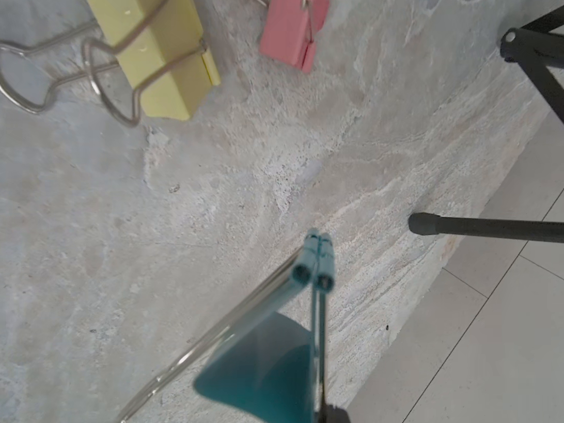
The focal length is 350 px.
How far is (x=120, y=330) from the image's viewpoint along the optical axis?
0.625ft

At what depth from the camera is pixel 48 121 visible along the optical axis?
0.14m

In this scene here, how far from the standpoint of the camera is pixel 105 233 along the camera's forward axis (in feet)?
0.55

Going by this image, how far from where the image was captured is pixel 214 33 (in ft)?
0.51

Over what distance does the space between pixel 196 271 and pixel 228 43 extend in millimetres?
111

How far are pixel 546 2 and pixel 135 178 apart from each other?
0.34 m

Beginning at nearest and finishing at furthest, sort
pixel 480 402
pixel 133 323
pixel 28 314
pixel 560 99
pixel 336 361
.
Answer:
pixel 28 314
pixel 133 323
pixel 560 99
pixel 336 361
pixel 480 402

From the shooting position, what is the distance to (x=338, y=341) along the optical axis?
0.32 m

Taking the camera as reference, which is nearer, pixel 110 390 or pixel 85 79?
pixel 85 79

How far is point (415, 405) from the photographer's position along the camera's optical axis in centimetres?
40.1

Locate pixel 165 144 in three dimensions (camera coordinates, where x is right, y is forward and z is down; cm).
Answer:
(-5.1, 16.4, -2.7)

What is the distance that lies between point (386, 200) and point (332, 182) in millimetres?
65

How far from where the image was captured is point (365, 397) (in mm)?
435

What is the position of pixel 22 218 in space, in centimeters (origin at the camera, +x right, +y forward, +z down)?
(-9.9, 14.7, 0.3)

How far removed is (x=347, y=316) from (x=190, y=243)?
17.9 cm

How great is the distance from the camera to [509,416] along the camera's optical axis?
1.124 ft

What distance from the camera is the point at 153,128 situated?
0.520ft

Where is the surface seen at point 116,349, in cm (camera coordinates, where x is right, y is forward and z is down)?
(-8.7, 19.4, 6.9)

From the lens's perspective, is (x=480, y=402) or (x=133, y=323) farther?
(x=480, y=402)

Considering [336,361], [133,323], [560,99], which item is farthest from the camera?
[336,361]

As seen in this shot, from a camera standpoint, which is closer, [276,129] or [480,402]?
[276,129]

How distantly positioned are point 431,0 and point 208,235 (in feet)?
0.61

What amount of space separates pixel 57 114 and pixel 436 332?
0.42 m
